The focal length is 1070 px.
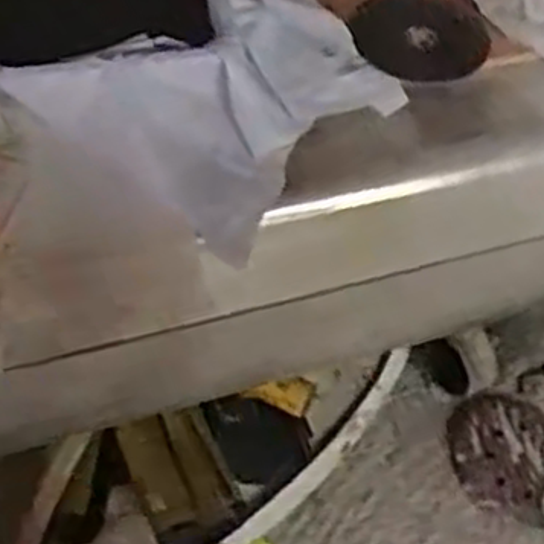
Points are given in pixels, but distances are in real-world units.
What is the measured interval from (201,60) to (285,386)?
1.082 ft

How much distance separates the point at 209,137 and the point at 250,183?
43 millimetres

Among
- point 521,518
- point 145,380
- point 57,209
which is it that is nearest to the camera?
point 57,209

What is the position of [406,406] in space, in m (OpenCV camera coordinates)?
(0.129, 0.128, 1.035)

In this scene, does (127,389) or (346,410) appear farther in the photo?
(346,410)

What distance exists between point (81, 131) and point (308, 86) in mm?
169

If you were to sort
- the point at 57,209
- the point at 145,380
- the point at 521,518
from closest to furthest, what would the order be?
1. the point at 57,209
2. the point at 145,380
3. the point at 521,518

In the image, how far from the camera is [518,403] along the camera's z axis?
3.390 ft

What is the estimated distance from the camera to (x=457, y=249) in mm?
813

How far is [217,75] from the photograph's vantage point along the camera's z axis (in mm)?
760

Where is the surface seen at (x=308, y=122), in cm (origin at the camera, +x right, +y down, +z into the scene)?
(2.7, -10.9, 77.4)

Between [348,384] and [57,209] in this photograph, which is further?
[348,384]

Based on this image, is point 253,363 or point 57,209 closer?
point 57,209

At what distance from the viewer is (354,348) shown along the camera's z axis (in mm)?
838

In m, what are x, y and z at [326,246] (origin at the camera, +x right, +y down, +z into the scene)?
(0.040, -0.019, 0.783)

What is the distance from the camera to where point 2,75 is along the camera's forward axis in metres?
0.744

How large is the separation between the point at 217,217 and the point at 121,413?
16.8 centimetres

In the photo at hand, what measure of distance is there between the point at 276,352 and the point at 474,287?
162mm

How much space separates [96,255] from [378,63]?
0.270 m

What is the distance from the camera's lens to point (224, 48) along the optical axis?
0.770 meters

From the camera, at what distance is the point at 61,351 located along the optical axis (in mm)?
742

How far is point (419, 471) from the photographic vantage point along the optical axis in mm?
1002

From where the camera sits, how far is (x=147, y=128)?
0.745 metres
